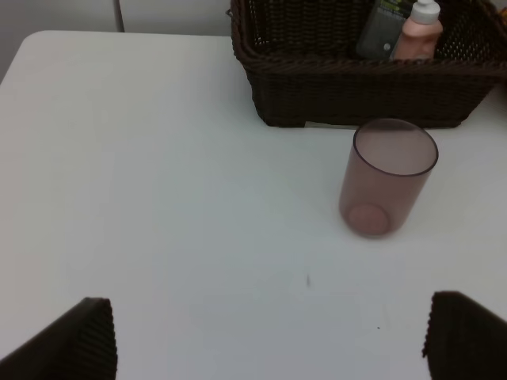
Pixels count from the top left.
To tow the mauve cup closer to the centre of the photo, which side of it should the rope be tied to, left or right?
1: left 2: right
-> 1
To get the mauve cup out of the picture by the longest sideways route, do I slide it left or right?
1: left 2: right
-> 1
